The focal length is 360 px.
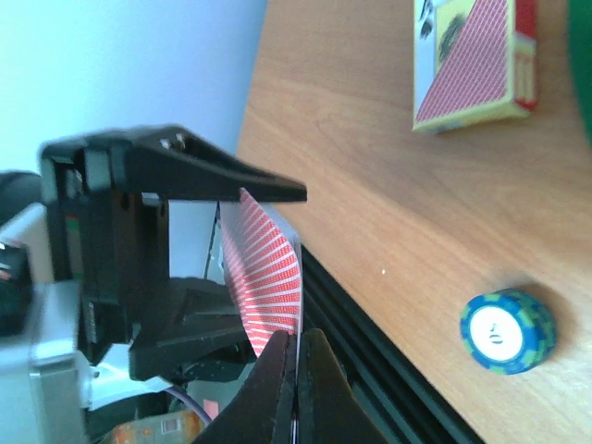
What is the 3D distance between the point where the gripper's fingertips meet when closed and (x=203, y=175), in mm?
80

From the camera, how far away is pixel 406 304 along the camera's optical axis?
25.9 centimetres

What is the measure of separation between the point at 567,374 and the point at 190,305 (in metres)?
0.19

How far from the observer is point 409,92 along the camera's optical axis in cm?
26.2

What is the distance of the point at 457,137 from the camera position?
0.745ft

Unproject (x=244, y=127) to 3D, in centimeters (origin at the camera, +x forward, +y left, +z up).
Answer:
(52.3, 7.5, 13.6)

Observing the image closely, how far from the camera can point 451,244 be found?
0.752 feet

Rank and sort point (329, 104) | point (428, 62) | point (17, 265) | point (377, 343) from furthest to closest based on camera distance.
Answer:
point (329, 104)
point (377, 343)
point (428, 62)
point (17, 265)

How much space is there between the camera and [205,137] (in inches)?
22.12

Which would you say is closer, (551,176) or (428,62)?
(551,176)

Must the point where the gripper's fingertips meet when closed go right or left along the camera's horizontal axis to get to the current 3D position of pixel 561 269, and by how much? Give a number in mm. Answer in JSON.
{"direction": "right", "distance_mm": 129}

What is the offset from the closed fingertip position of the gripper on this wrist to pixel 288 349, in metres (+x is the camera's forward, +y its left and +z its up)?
(-0.016, 0.003, 0.006)

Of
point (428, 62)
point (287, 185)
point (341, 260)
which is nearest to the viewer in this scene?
point (287, 185)

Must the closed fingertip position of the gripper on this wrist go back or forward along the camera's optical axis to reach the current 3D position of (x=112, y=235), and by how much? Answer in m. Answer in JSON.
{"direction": "forward", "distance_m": 0.046}

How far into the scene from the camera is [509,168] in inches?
7.83

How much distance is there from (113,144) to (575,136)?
205 millimetres

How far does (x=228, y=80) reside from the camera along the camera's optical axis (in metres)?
0.54

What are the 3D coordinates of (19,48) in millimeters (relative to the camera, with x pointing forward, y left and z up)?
(417, 322, 201)

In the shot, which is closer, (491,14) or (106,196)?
(106,196)

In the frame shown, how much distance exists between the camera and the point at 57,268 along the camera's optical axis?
5.59 inches

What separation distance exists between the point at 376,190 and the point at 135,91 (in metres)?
0.38

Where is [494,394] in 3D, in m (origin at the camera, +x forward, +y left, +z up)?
(0.203, -0.112, -0.098)

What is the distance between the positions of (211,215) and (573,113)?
0.55 meters

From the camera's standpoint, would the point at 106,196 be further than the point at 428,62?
No

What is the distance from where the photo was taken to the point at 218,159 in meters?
0.17

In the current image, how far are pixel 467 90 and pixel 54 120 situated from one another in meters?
0.49

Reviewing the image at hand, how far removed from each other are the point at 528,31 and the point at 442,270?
141 millimetres
